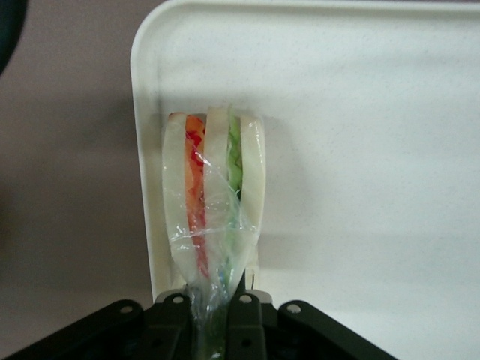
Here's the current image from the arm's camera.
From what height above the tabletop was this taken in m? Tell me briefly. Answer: It's 0.169 metres up.
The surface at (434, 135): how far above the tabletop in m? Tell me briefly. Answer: It's 0.000 metres up.
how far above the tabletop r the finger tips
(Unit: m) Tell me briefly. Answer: I'd estimate 0.039 metres.
